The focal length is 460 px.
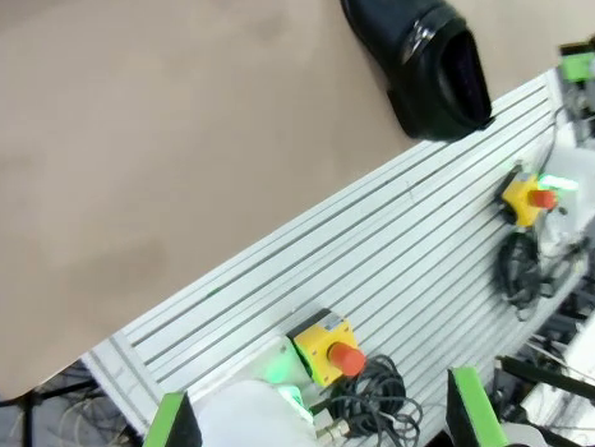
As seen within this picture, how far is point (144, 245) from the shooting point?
0.389 metres

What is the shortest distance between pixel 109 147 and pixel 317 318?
40.1 centimetres

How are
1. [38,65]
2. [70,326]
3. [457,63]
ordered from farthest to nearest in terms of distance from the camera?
1. [457,63]
2. [70,326]
3. [38,65]

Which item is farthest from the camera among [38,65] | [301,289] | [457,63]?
[301,289]

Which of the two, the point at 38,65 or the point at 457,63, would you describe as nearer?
the point at 38,65

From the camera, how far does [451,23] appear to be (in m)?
0.412

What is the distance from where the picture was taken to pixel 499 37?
1.935ft

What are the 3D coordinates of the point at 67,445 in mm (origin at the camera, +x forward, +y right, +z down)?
(1207, -732, 674)

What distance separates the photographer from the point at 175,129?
389 mm

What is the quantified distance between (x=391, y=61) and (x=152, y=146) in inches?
9.89

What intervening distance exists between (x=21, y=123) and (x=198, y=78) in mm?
158

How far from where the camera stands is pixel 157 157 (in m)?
0.385

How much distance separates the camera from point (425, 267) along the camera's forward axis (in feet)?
2.522

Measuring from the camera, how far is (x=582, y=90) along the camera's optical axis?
2.363 meters

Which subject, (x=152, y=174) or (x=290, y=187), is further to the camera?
(x=290, y=187)

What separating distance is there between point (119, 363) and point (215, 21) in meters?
0.406

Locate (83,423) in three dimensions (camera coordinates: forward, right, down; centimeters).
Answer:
(123.1, -66.9, 60.1)

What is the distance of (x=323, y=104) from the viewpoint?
46.1 cm

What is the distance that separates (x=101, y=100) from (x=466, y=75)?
35.7 cm

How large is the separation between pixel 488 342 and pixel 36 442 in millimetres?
1312

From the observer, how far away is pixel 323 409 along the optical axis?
0.652 meters

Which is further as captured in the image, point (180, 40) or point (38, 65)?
point (180, 40)

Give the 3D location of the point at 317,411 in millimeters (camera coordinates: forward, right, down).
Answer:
(641, 28, 276)
